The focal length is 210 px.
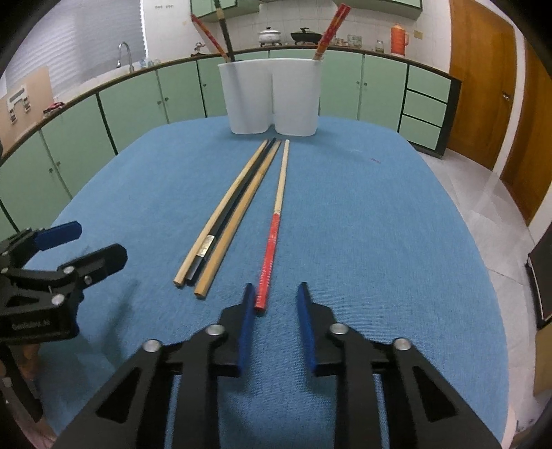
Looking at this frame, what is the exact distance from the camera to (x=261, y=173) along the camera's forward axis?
0.22m

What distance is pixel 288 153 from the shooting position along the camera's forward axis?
254 mm

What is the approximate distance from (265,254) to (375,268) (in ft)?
0.26

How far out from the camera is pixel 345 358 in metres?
0.06

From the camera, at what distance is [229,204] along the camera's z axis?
18.2cm

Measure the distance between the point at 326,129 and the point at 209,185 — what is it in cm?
22.4

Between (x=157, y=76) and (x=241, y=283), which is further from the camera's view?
(x=157, y=76)

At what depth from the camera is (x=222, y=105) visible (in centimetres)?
178.3

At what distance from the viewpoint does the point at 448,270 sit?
0.13 metres

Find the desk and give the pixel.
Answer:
(380, 225)

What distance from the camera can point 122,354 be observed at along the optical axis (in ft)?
0.31

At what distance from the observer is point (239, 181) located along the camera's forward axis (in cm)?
21.0

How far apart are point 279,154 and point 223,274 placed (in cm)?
17.5

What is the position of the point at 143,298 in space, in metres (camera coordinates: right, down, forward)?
(-0.095, 0.045, 0.125)

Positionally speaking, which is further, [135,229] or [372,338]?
[135,229]

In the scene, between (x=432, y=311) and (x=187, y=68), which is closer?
(x=432, y=311)

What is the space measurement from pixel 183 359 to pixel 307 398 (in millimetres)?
67

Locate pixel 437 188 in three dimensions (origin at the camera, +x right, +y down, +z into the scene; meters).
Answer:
(0.202, -0.059, 0.204)
